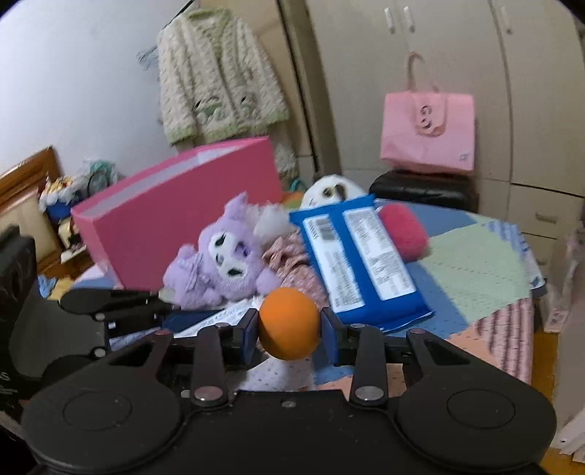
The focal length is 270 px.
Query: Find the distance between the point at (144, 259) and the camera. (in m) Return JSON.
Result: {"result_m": 0.276}
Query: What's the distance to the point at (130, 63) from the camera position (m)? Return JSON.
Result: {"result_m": 1.100}
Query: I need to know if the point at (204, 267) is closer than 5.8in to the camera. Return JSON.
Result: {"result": false}
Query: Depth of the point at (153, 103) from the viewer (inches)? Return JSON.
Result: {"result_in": 51.8}
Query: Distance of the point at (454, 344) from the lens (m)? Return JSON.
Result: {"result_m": 0.159}
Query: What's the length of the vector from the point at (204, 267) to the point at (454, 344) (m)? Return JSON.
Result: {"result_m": 0.218}
